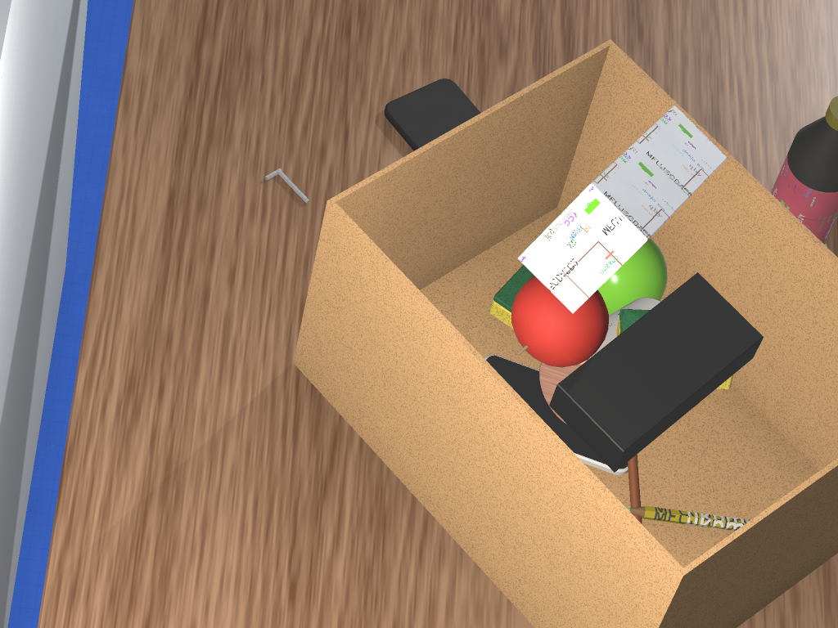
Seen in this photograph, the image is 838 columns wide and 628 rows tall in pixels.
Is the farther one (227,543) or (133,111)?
(133,111)

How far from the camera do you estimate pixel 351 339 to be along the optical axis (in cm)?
209.2

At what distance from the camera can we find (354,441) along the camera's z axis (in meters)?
2.157

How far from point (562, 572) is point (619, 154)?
1.298 ft

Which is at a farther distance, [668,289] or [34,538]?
[34,538]

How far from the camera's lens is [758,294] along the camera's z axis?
215.9 cm

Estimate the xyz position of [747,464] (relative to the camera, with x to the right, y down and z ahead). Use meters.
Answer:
(0.273, 0.125, 2.201)

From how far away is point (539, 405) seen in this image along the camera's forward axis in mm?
2193

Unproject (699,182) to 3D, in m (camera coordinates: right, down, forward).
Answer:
(0.215, -0.101, 2.035)

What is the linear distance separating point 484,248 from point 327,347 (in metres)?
0.217

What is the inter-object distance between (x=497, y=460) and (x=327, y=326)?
0.658 ft

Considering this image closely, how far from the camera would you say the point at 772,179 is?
7.841 feet

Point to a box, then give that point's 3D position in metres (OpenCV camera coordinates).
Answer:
(655, 371), at (0.178, 0.043, 1.993)

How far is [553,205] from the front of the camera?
2.320 meters

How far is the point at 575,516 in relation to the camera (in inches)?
76.75

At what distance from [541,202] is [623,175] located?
323 mm

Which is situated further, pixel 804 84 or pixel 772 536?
pixel 804 84

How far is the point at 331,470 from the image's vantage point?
2.137 meters

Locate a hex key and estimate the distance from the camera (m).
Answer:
(288, 182), 2.297 m
